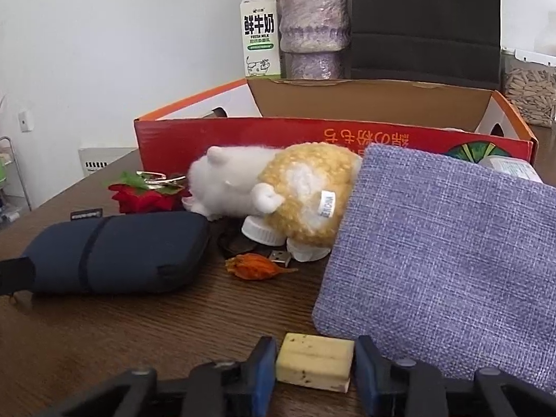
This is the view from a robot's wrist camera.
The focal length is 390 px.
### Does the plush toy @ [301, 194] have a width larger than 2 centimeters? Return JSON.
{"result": true}

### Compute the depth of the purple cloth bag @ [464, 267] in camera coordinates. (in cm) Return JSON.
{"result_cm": 16.0}

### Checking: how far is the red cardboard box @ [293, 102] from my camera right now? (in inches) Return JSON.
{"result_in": 19.5}

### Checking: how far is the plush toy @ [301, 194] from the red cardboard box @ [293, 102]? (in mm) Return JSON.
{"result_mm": 356}

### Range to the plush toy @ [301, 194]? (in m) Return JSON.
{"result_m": 0.187}

